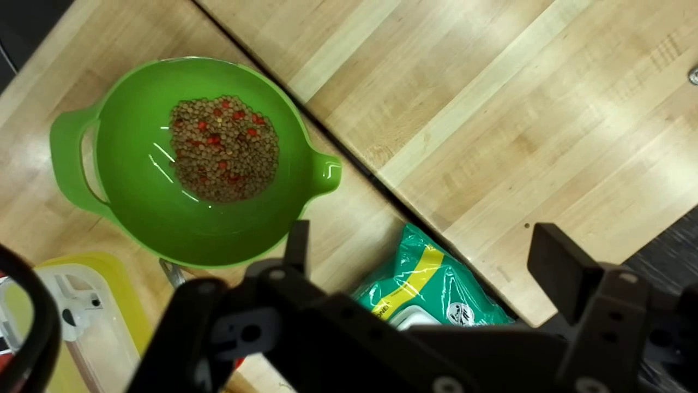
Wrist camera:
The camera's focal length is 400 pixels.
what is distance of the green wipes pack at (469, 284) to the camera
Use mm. 433 millimetres.
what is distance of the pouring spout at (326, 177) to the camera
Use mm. 353 millimetres.
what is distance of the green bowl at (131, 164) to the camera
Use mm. 369 millimetres.
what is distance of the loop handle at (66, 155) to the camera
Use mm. 334 millimetres.
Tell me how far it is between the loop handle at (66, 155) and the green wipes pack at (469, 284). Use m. 0.40 metres.
